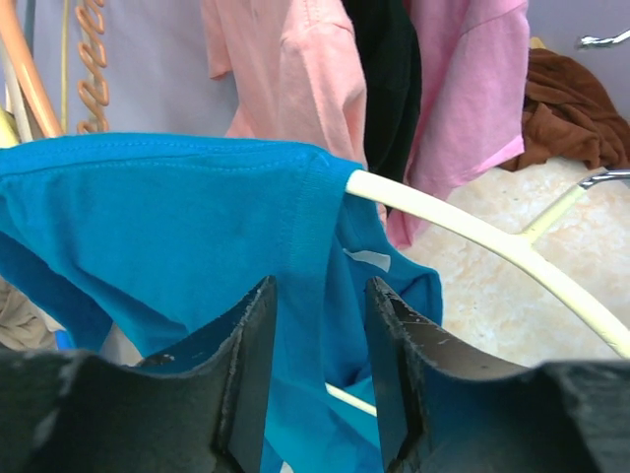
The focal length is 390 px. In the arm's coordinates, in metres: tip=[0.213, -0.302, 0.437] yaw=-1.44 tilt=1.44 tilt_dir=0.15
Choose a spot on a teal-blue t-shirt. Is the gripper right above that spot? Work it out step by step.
Teal-blue t-shirt: pixel (145, 232)
Spot straight below the gripper: (322, 286)
Offset right in the picture ≈ -0.074 m
Offset up in the picture ≈ 0.023 m
Picture right, in the arm's axes = (cos(yaw), sin(yaw)) = (cos(-1.44), sin(-1.44)) = (0.130, -0.991)
Picture up, in the arm's axes = (-sin(yaw), cos(yaw)) = (0.991, 0.130)
Move = offset right × picture right + offset up × picture up = -0.074 × (0.130, -0.991) + 0.023 × (0.991, 0.130) = (0.013, 0.076) m
Goal = tip + move = (0.213, -0.302) + (0.013, 0.076) = (0.226, -0.226) m
Length of the move = √(0.013² + 0.076²) = 0.077 m
Lined up (within 0.02 m)? 0.077 ≥ 0.02, so no
